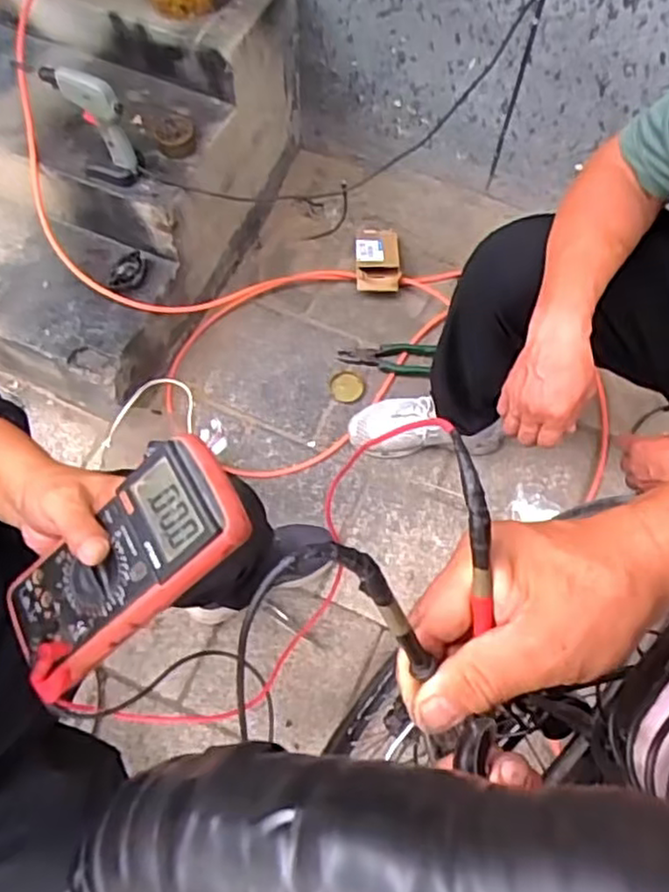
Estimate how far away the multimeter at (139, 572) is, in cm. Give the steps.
Edges: (21, 653), (224, 470)
Actual size ≈ 17.7 cm
Size in pixels = √((224 - 21)² + (653 - 470)²) = 273 px
Focal length ≈ 700 px
Distance = focal length · actual size / size in pixels = 700 · 17.7 / 273 = 45.4 cm
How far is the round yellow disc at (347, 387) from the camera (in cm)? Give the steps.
Edges: (329, 387), (365, 387)
Actual size ≈ 6.9 cm
Size in pixels = 365 - 329 = 36 px
Distance = focal length · actual size / size in pixels = 700 · 6.9 / 36 = 134.2 cm
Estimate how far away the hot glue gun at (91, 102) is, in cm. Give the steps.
Edges: (43, 66), (136, 174)
Actual size ≈ 21.0 cm
Size in pixels = √((136 - 43)² + (174 - 66)²) = 143 px
Distance = focal length · actual size / size in pixels = 700 · 21.0 / 143 = 102.8 cm
